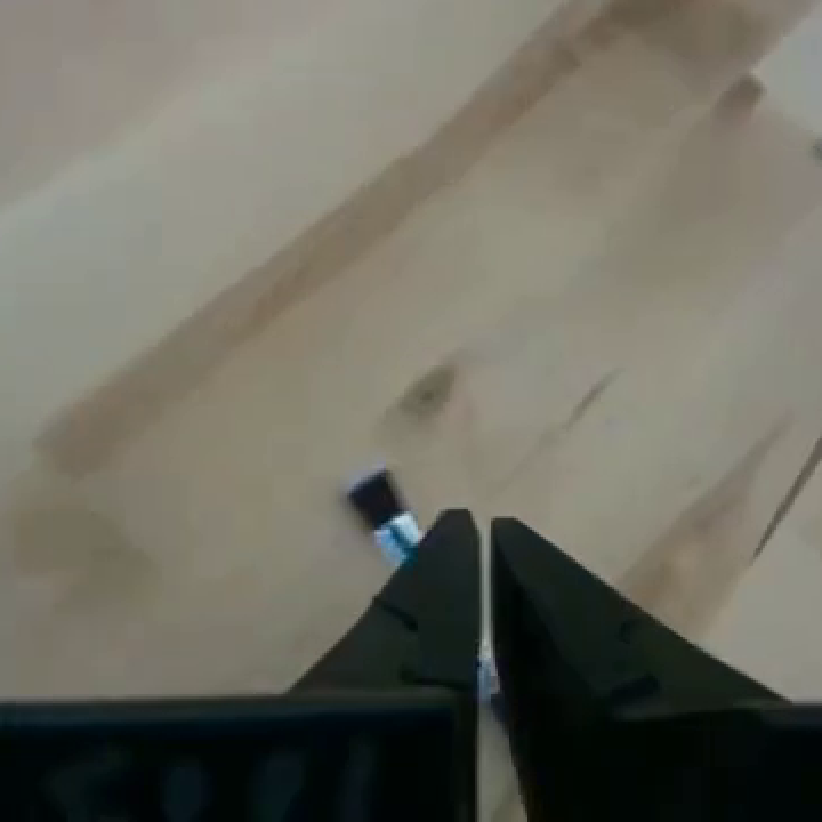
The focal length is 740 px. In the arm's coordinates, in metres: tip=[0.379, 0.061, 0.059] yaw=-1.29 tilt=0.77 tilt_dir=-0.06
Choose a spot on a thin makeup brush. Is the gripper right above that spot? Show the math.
Thin makeup brush: at (380, 514)
Where the gripper would land: (398, 593)
Gap right in the picture ≈ -0.004 m
Gap up in the picture ≈ 0.017 m
Picture right, in the arm's axes = (cos(yaw), sin(yaw)) = (cos(-1.29), sin(-1.29)) = (0.277, -0.961)
Picture up, in the arm's axes = (-sin(yaw), cos(yaw)) = (0.961, 0.277)
Move = gap right * picture right + gap up * picture up = -0.004 * (0.277, -0.961) + 0.017 * (0.961, 0.277) = (0.015, 0.009) m
New position = tip + move = (0.379, 0.061) + (0.015, 0.009) = (0.394, 0.070) m
Distance to move = sqrt(0.015^2 + 0.009^2) = 0.017 m
Lined up (within 0.02 m)? 0.017 < 0.02, so yes
